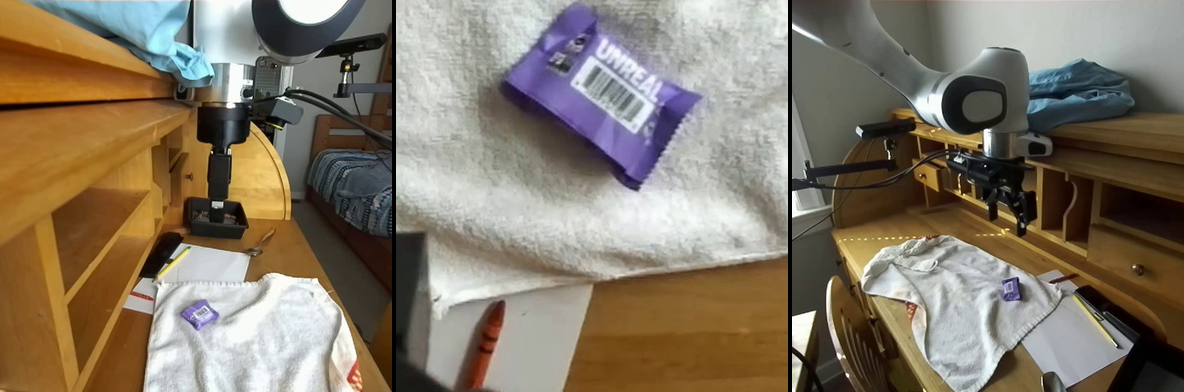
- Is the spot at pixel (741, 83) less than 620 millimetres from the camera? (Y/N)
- Y
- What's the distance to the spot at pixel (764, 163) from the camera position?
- 386 millimetres
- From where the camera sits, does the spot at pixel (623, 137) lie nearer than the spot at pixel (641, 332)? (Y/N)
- Y
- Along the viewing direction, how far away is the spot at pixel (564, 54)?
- 346 millimetres
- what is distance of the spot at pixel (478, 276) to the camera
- 392 millimetres
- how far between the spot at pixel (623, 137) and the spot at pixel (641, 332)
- 108 millimetres
